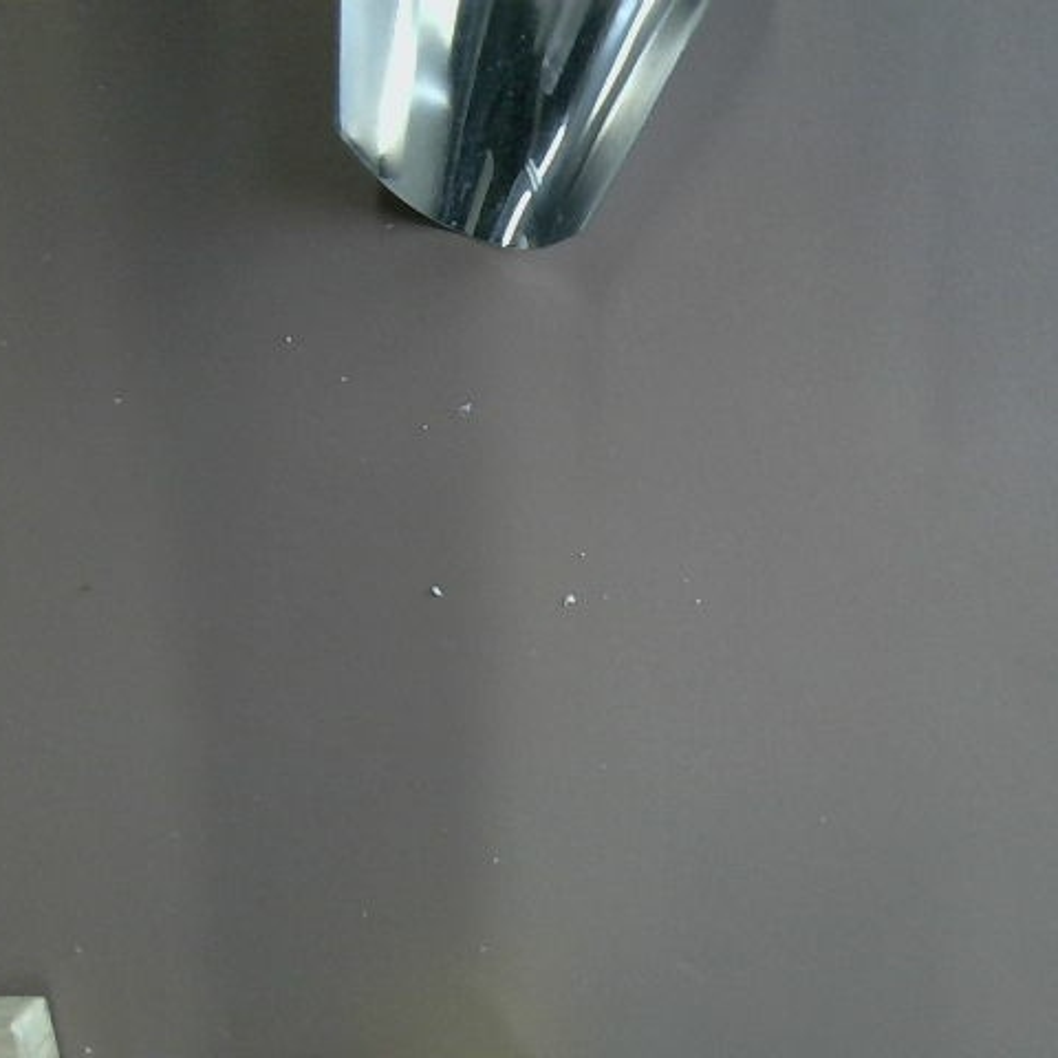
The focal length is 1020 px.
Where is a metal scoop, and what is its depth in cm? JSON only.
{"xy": [510, 113], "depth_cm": 26.4}
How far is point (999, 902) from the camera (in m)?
0.317
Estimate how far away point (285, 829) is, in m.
0.319
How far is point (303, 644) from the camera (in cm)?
30.8
